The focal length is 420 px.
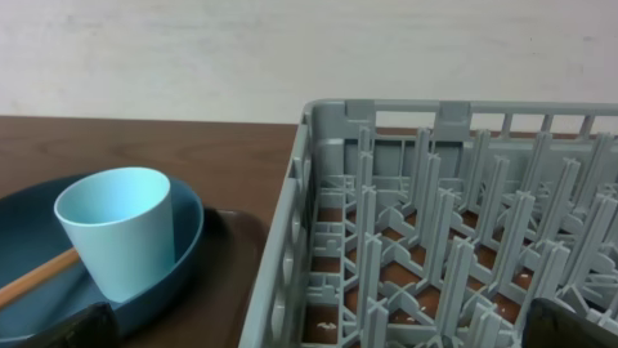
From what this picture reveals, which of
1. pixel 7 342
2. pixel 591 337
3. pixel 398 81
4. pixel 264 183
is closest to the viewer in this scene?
pixel 591 337

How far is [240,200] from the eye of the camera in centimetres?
44.5

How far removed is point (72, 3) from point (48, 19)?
0.049 meters

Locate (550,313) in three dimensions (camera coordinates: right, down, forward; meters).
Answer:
(0.049, 0.029, 0.084)

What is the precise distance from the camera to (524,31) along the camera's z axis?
0.529m

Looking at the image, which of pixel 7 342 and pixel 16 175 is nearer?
pixel 7 342

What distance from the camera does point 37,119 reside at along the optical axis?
0.655m

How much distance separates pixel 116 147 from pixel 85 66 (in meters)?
0.150

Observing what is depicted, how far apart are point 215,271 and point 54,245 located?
148mm

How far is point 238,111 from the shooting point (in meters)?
0.625

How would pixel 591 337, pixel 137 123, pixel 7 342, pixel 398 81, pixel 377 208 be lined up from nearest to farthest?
1. pixel 591 337
2. pixel 7 342
3. pixel 377 208
4. pixel 398 81
5. pixel 137 123

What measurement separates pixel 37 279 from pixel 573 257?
1.237 feet

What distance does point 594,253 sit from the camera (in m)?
0.285

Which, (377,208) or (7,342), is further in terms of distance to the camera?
(377,208)

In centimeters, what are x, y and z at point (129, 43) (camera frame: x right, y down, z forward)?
(-25.3, -18.4, 59.2)

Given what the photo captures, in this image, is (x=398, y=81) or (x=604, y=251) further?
(x=398, y=81)

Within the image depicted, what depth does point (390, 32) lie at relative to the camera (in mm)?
546

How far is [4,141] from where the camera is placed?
58.6 centimetres

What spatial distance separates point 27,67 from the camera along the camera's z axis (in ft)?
2.059

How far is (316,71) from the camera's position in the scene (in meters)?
0.582

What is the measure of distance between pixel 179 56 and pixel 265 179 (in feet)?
0.803

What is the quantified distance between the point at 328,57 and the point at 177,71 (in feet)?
0.721

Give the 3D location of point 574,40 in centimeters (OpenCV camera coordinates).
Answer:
(33.8, -16.9, 52.8)
